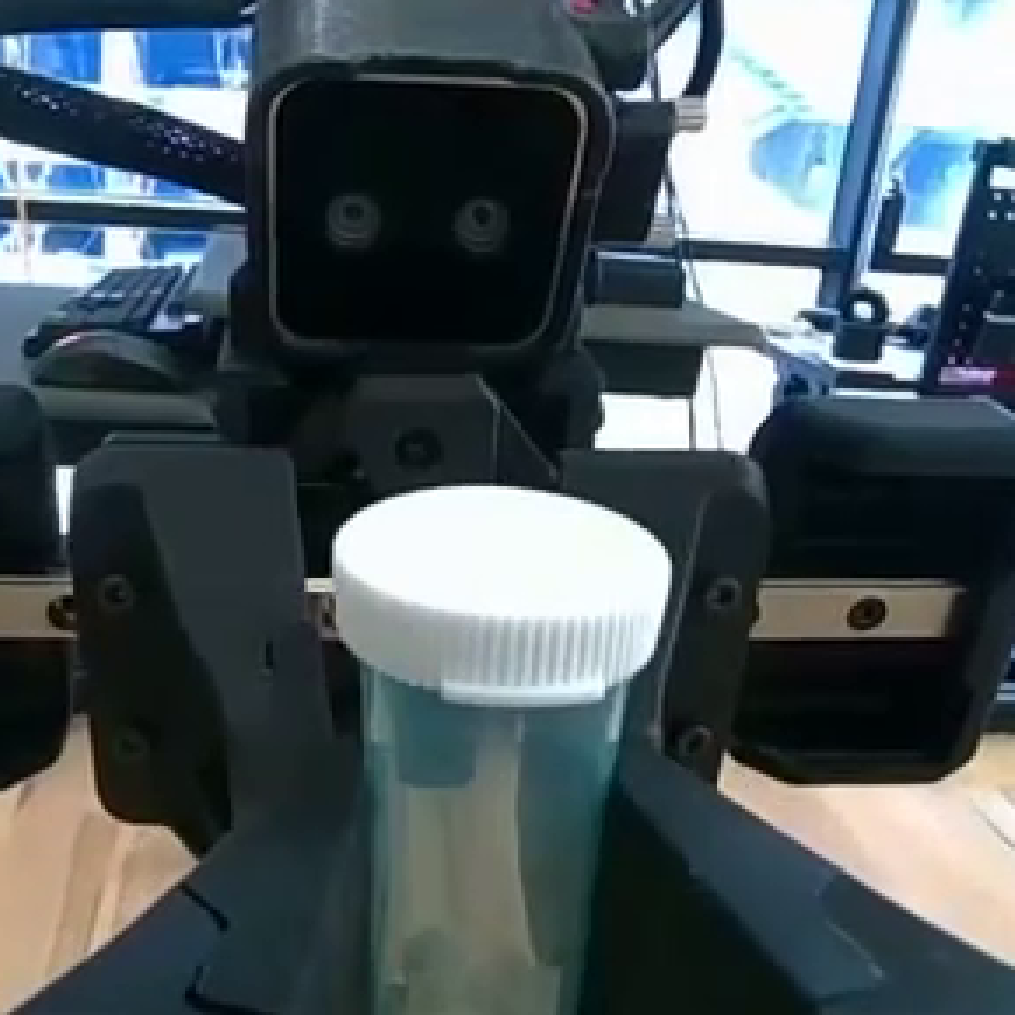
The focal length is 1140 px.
Question: check: width of the white cap seen at (505, 582) < 5 cm? (Y/N)
Answer: Y

Question: Depth reading at the white cap seen at (505, 582), in cm?
Answer: 8.9

